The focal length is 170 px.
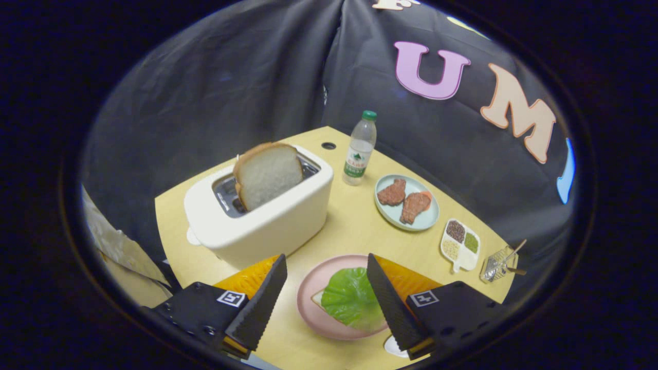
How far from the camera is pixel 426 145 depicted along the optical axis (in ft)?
1.928

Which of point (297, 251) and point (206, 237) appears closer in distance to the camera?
point (206, 237)

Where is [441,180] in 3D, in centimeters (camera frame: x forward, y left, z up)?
(61.1, -46.2, 5.6)

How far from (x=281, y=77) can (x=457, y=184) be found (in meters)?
0.917

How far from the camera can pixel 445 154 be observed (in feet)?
1.792

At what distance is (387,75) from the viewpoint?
0.504 m

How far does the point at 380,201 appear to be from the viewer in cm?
44.8

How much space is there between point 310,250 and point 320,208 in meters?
0.123

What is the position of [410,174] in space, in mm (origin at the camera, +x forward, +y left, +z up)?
(597, -298, 75)

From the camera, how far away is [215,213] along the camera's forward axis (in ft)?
0.563

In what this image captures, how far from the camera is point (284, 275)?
126 millimetres

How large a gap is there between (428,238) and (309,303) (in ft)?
1.161

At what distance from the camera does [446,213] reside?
1.534ft

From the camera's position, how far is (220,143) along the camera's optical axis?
0.596 meters

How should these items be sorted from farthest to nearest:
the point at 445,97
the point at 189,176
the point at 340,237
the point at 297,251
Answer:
1. the point at 189,176
2. the point at 445,97
3. the point at 340,237
4. the point at 297,251

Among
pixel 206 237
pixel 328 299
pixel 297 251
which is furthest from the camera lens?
pixel 297 251

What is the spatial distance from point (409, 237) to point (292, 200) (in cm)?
33.1

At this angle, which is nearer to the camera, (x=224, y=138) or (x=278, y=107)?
(x=224, y=138)

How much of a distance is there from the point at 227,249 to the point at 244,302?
0.126 meters

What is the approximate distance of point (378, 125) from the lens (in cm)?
68.8

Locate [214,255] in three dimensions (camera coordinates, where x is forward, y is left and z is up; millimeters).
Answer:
(277, 261, -161)

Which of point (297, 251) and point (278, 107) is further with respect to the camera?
point (278, 107)

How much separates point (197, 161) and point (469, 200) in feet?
3.954
